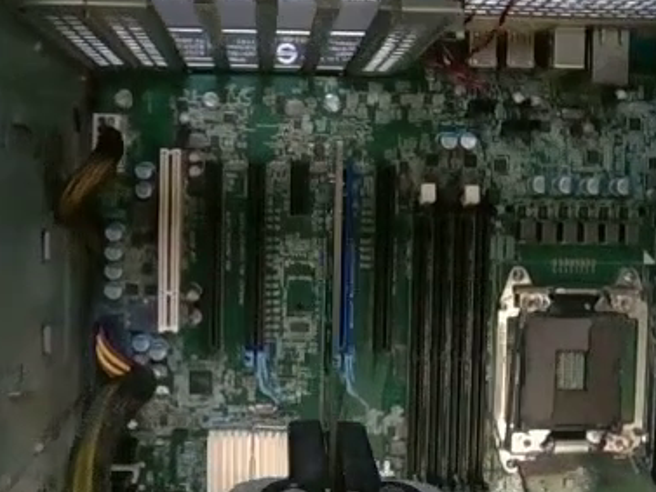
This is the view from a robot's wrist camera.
the spot at (244, 409) camera range - 33.6 cm.
lens-to-spot at (444, 487) distance - 34.0 cm.
true distance the spot at (345, 115) to the spot at (642, 364) - 19.3 cm.
the spot at (345, 115) camera distance - 33.3 cm.
the spot at (592, 350) distance from lens - 34.9 cm.
the spot at (446, 53) distance to camera - 32.4 cm.
